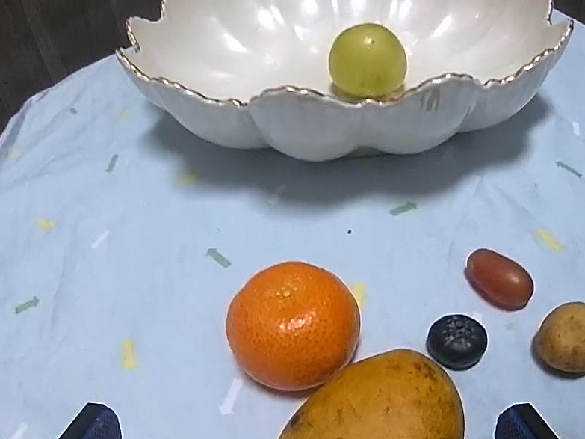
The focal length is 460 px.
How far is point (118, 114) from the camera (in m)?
0.311
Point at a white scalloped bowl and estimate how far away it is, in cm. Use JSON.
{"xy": [463, 108], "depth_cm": 18.0}
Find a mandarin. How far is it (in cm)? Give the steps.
Location: (293, 326)
Opposite edges: (241, 368), (344, 283)
Apparent size = √((344 − 241)² + (368 − 283)²) = 134 px
Real size ≈ 4.4 cm
Depth = focal length × real size ÷ apparent size = 460 × 4.4 ÷ 134 = 15.1 cm
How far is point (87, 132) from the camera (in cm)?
30.0
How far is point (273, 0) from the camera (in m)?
0.337
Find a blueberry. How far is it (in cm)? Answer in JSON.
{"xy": [456, 341], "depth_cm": 15.4}
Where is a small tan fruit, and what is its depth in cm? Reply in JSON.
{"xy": [571, 337], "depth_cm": 13.8}
